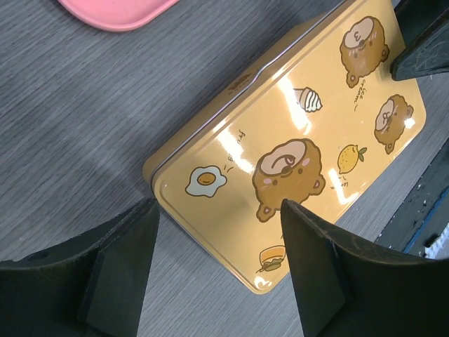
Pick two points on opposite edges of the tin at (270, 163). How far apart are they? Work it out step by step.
Actual span ≈ 18.9 cm
Edges: (195, 239), (401, 33)
Apparent span = sqrt((401 - 195)^2 + (239 - 33)^2) = 291 px
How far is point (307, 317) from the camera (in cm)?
10.3
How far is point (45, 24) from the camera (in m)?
0.155
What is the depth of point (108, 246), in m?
0.083
